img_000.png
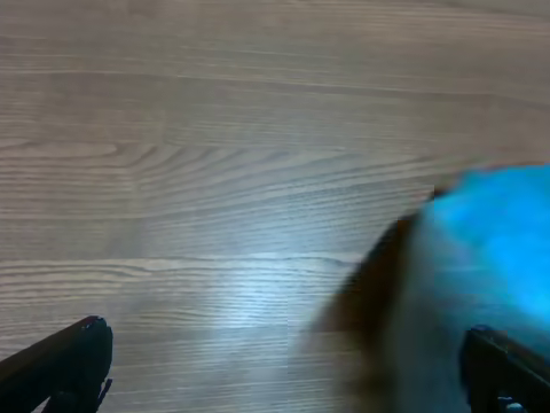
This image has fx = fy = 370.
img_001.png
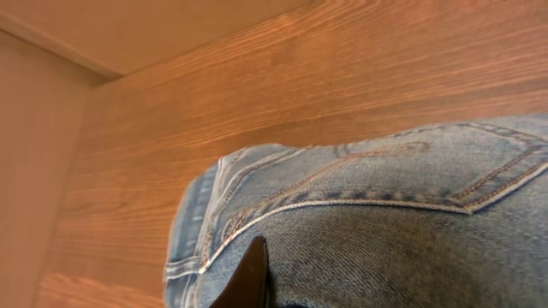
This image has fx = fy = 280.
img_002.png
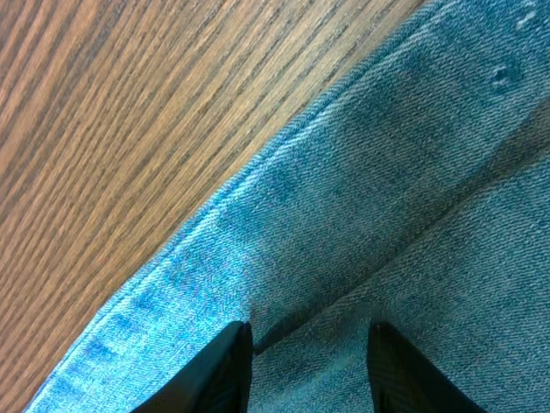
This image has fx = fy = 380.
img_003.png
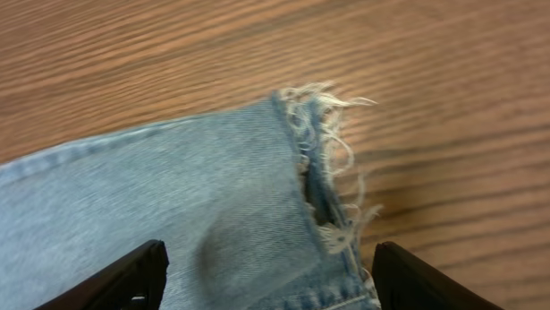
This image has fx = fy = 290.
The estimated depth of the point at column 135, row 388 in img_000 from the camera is 334 mm.
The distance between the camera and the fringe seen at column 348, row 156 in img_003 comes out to 148 mm.
